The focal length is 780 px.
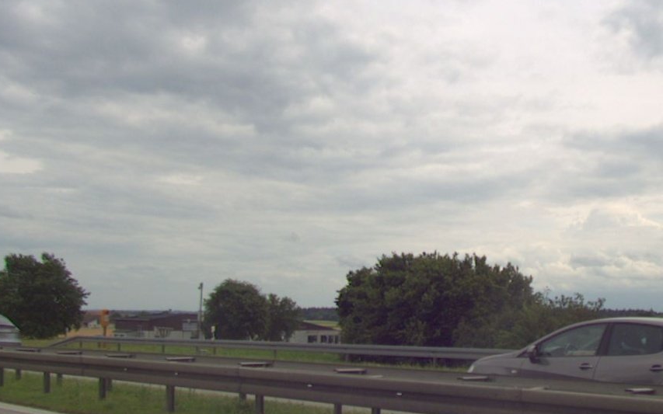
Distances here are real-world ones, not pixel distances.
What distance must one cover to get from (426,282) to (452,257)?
10.8ft

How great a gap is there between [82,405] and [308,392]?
5337 mm

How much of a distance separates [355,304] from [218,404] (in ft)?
110

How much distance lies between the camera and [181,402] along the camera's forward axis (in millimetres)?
12336

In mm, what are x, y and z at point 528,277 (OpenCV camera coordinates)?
(9985, 3445, 38374)

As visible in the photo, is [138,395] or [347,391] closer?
[347,391]

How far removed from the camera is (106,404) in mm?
11994

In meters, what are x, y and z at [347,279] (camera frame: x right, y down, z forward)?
(1.01, 4.18, 45.99)

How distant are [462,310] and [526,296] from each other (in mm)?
3919

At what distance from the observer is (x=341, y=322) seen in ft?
146

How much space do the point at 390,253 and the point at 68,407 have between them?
29621 millimetres

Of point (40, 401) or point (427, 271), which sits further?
point (427, 271)

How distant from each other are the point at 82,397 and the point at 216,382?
4562mm

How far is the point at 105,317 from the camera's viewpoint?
4134 centimetres

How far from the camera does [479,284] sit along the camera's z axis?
35731 mm

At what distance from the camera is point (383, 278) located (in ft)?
127

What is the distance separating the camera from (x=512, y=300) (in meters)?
37.1

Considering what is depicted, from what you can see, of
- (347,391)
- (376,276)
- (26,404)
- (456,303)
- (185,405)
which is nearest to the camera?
(347,391)

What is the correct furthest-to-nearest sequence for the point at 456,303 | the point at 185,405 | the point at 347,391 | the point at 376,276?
the point at 376,276
the point at 456,303
the point at 185,405
the point at 347,391

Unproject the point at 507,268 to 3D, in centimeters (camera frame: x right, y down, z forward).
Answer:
(885, 295, 3800)

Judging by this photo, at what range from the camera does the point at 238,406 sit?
1173 centimetres

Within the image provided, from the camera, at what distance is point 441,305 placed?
121 feet

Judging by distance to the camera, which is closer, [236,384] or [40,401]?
[236,384]
